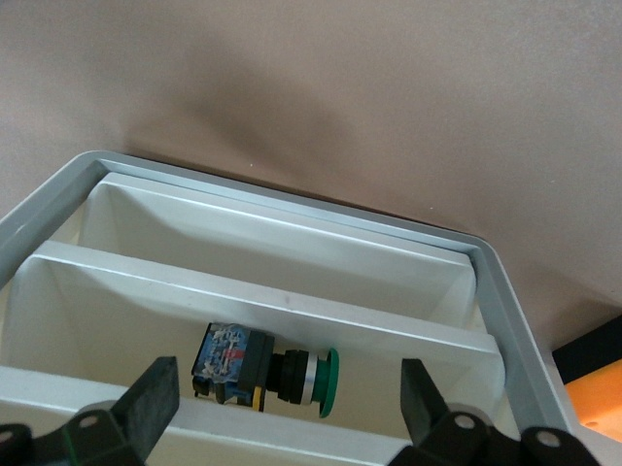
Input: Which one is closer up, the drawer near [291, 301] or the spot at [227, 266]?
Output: the drawer near [291, 301]
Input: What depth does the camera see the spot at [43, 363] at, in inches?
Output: 7.9 in
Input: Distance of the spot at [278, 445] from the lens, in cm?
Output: 14.5 cm
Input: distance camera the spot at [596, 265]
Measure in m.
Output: 0.270 m
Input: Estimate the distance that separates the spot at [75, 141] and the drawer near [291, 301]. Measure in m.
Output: 0.191 m
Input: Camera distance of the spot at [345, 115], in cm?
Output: 22.2 cm
